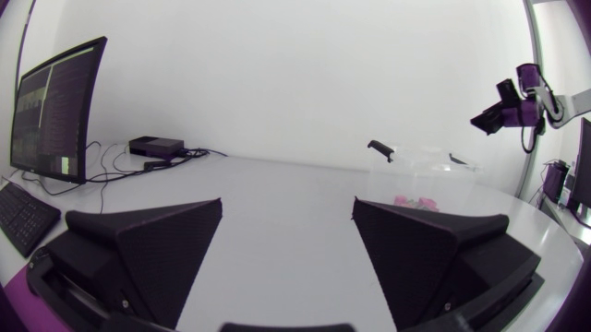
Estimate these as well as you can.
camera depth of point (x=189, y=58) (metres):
0.750
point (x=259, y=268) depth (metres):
0.294
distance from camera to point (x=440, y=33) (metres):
0.610
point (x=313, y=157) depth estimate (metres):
0.808
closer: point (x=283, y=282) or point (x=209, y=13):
point (x=283, y=282)
